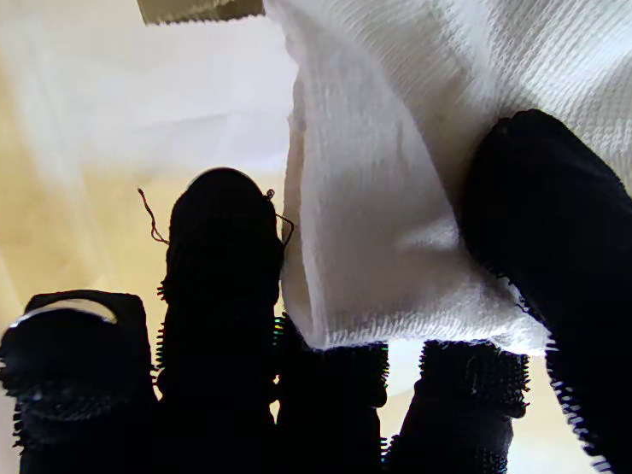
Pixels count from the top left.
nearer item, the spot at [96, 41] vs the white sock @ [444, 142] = the white sock @ [444, 142]
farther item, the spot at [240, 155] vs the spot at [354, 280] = the spot at [240, 155]
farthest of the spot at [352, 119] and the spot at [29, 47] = the spot at [29, 47]
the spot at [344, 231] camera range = 0.090 m
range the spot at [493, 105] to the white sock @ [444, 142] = 0.013 m
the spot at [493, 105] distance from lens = 0.093 m
